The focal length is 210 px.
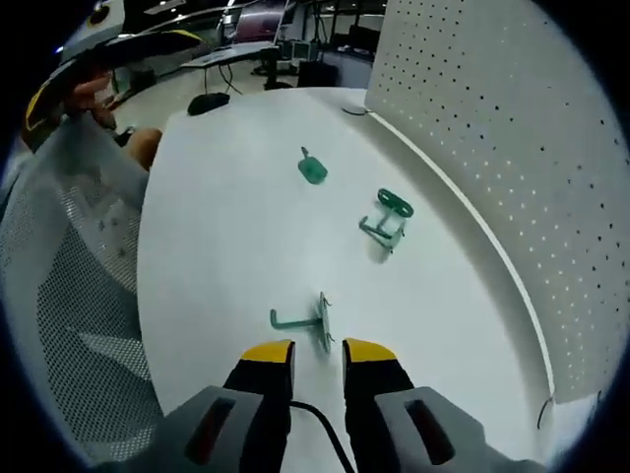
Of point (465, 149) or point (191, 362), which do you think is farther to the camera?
point (465, 149)

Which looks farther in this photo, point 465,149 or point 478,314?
point 465,149

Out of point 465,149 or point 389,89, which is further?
point 389,89

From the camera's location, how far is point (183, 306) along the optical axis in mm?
139

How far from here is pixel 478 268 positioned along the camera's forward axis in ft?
0.632

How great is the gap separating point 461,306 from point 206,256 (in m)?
0.248

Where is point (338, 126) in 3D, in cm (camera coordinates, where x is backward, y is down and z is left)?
(-32.1, -20.3, -3.4)

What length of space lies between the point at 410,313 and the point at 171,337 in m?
0.201

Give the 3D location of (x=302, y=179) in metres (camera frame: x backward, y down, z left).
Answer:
(-0.232, -0.073, 0.018)

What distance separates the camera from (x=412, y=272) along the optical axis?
181 millimetres

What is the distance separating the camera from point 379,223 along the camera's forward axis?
0.204 metres

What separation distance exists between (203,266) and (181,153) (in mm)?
213

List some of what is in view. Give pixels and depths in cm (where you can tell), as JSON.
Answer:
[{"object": "green hook", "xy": [302, 321], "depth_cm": 14.5}, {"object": "white bench", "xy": [225, 257], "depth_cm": 16.9}, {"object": "perforated mounting plate", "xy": [493, 128]}, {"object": "small green clip", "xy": [312, 168], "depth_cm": 22.7}]

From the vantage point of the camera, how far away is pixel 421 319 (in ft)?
0.513

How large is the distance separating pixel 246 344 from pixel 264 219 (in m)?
0.115

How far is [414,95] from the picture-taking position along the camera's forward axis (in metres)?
0.255

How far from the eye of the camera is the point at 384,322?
0.153m

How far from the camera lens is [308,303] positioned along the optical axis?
15.7cm
